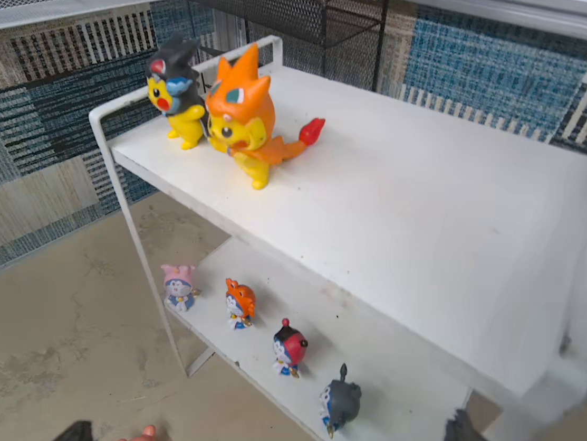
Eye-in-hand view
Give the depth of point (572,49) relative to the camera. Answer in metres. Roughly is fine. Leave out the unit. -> 0.42
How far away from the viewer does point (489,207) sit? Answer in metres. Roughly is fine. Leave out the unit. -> 0.22
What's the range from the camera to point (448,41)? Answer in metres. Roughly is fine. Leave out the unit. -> 0.51
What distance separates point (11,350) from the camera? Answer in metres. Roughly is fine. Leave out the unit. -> 0.49
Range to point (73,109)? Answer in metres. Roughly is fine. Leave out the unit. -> 0.66
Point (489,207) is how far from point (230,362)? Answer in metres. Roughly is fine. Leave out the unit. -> 0.25
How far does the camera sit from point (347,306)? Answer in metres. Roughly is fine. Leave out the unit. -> 0.17
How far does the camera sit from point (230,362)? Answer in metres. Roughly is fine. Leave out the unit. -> 0.33
